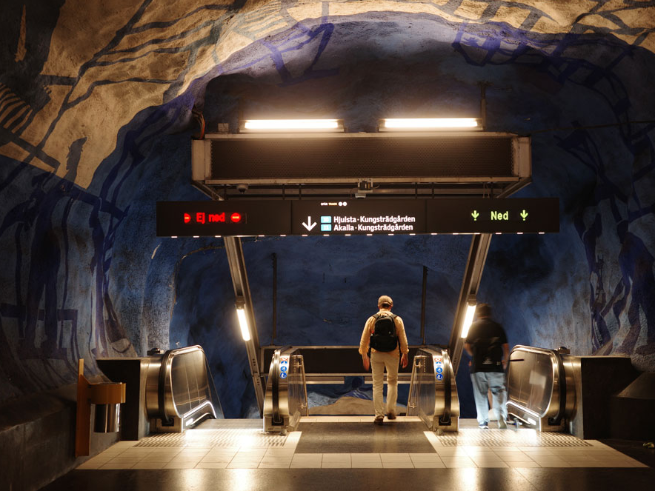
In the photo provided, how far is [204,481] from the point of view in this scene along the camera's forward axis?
16.7 ft

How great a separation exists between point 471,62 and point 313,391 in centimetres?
1559

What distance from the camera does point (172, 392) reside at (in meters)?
7.42

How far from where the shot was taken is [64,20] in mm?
5018

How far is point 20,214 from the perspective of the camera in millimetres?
5812

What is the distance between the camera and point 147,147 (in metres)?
8.52

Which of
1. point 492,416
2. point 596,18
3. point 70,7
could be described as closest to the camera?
point 70,7

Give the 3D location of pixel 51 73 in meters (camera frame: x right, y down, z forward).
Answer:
(-2.24, -1.40, 5.36)

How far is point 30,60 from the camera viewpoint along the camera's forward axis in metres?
4.99

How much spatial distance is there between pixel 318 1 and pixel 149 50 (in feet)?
5.57

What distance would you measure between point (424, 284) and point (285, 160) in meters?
6.29

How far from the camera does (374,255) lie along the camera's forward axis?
16679 mm

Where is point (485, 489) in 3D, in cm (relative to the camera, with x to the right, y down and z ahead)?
(117, 180, 479)

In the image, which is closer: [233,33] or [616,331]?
[233,33]

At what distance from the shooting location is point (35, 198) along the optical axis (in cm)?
605

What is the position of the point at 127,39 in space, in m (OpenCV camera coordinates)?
(-1.77, -1.82, 5.83)

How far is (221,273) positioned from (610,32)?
10962 millimetres

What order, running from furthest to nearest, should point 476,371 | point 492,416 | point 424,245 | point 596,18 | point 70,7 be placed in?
point 424,245, point 492,416, point 476,371, point 596,18, point 70,7

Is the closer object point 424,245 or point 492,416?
point 492,416

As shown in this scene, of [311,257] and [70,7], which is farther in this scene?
[311,257]

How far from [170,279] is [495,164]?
6439 mm

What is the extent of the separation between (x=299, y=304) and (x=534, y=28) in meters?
13.1

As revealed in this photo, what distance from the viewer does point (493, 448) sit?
6288mm
